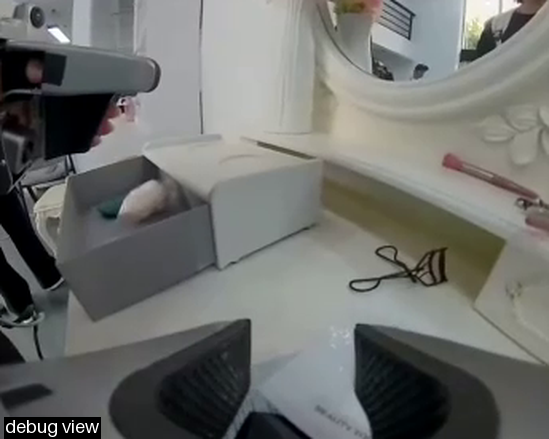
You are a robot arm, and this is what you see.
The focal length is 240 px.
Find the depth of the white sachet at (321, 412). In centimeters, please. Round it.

The white sachet at (321, 412) has a depth from the camera of 11 cm.

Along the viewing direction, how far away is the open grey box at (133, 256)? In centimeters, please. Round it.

The estimated depth of the open grey box at (133, 256) from the camera is 16 cm.

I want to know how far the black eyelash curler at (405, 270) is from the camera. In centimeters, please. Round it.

The distance between the lens and the black eyelash curler at (405, 270) is 21 cm.

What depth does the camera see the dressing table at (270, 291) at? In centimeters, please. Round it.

By my estimate, the dressing table at (270, 291) is 20 cm from the camera.

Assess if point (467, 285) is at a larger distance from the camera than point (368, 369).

Yes

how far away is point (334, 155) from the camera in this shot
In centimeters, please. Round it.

Relative to the camera, point (334, 155) sits at a depth of 27 cm.

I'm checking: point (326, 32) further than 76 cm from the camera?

No

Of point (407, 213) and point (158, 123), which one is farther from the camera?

Of point (158, 123) and point (407, 213), the more remote from the camera is point (158, 123).

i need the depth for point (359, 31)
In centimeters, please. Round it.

Along the camera's viewing axis, point (359, 31) is 36 cm out.

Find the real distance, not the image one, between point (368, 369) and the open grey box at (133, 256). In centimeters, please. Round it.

The segment joining point (368, 369) and the open grey box at (133, 256) has a length of 16 cm.

